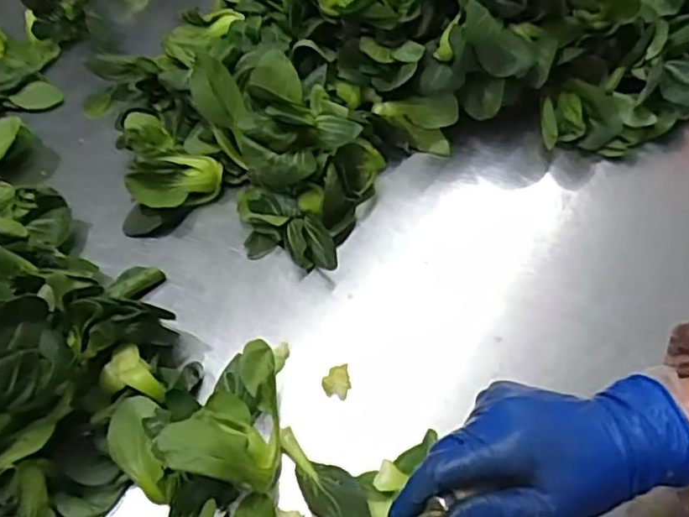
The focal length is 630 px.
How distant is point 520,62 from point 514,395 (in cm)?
37.8

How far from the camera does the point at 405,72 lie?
60.7 cm

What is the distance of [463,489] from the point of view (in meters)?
0.323

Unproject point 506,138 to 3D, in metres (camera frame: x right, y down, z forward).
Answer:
(0.165, -0.122, 0.654)

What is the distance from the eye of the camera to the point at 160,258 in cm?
57.8

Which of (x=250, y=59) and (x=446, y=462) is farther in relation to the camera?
(x=250, y=59)

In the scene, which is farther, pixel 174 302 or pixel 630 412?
pixel 174 302

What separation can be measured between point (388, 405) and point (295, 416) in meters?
0.073

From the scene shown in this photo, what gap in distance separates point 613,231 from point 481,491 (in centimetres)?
35.7

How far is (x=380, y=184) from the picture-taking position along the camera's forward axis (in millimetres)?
638

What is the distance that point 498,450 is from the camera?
1.037 feet

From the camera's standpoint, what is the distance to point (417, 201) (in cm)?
62.6

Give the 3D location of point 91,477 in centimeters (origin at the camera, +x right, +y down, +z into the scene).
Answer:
(-18.5, 15.9, 44.9)

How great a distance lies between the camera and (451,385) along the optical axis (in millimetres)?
510

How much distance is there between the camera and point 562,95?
63.9 centimetres

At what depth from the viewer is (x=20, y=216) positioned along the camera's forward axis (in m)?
0.548

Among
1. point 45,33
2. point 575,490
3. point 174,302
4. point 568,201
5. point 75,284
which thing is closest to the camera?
point 575,490

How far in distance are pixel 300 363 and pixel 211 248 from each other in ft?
0.489

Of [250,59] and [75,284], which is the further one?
[250,59]

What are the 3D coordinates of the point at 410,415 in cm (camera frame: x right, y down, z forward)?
(5.2, 12.3, 49.8)

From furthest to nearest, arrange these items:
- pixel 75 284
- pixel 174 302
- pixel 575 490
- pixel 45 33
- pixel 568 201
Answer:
1. pixel 45 33
2. pixel 568 201
3. pixel 174 302
4. pixel 75 284
5. pixel 575 490

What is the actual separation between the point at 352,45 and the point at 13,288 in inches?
14.90

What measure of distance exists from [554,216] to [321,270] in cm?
22.6
